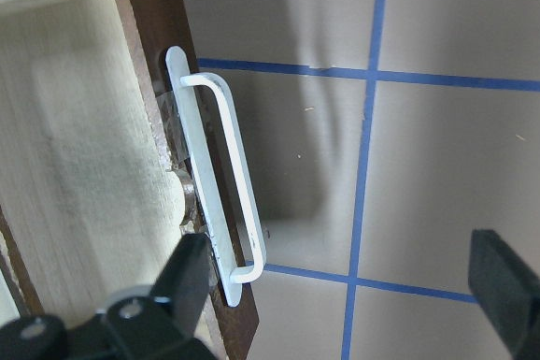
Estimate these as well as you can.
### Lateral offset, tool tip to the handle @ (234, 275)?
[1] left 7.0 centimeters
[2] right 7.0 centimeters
[1] left 7.0 centimeters

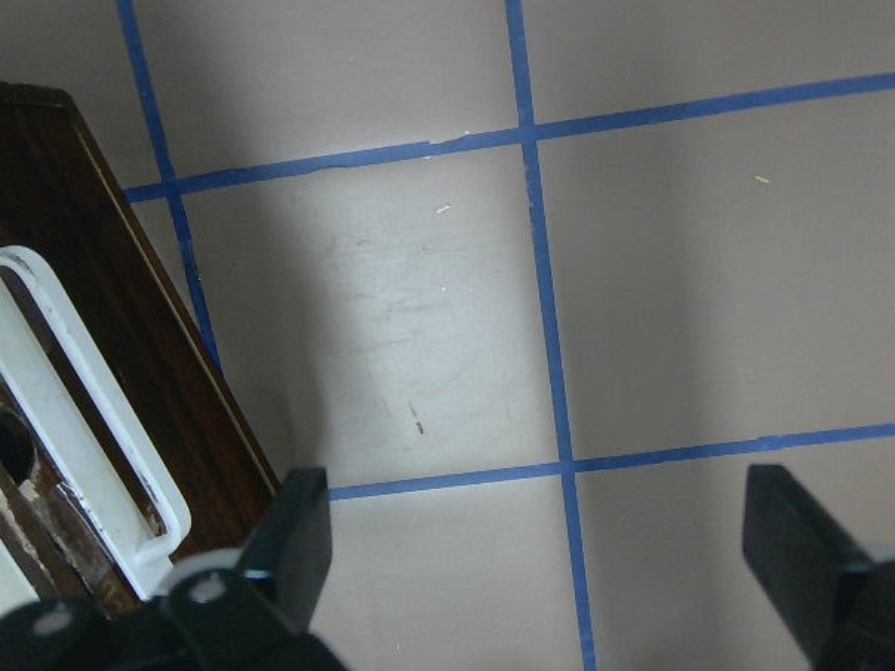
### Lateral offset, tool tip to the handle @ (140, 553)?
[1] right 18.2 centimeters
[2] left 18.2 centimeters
[2] left 18.2 centimeters

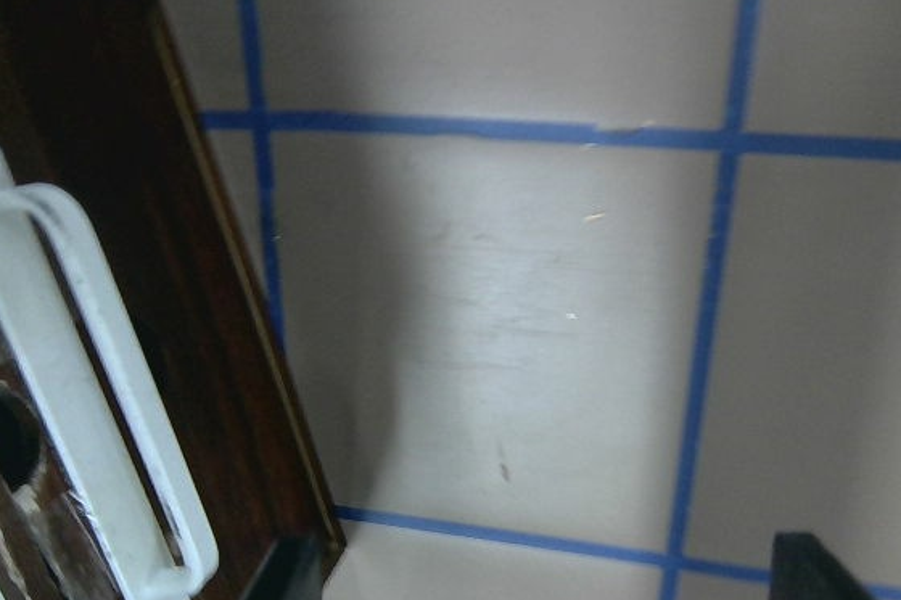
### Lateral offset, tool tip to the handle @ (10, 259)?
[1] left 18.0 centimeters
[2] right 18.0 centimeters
[1] left 18.0 centimeters

